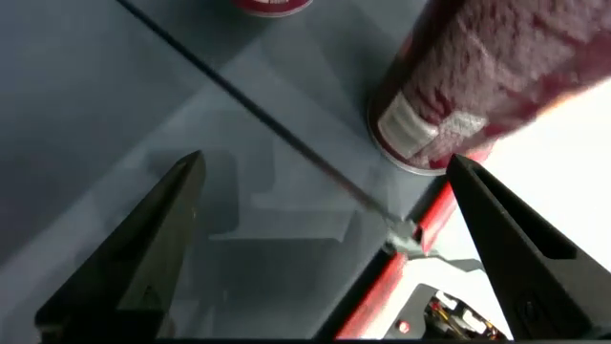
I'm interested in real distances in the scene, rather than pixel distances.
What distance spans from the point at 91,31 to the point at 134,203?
0.111 meters

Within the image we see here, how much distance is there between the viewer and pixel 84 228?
0.154 m

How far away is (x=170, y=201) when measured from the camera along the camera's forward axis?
0.306 ft

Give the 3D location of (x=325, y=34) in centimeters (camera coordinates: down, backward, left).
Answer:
(-9.1, -19.8, -1.3)

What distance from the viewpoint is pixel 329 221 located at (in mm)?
166

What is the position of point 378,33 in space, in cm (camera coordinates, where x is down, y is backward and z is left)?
(-9.4, -20.1, -4.8)

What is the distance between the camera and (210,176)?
16.7cm

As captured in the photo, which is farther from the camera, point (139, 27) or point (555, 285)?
point (139, 27)

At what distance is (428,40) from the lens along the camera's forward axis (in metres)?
0.111

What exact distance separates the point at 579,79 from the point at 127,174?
18.9 cm

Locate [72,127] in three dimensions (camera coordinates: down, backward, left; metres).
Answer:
(-0.028, -0.168, 0.125)

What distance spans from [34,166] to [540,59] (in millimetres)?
219

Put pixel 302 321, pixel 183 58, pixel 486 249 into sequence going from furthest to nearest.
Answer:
pixel 183 58 → pixel 302 321 → pixel 486 249

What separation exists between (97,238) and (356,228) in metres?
0.129

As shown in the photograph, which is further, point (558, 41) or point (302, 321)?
point (302, 321)

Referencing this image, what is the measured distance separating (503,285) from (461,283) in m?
0.921

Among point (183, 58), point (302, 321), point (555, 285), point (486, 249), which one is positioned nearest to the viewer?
point (555, 285)

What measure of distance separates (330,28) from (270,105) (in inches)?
2.67

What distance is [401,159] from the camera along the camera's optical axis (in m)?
0.171

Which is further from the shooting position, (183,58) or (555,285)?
(183,58)

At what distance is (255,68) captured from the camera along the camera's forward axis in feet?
0.614

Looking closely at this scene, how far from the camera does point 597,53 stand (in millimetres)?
83

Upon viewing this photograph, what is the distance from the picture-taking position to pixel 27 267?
14.7 cm
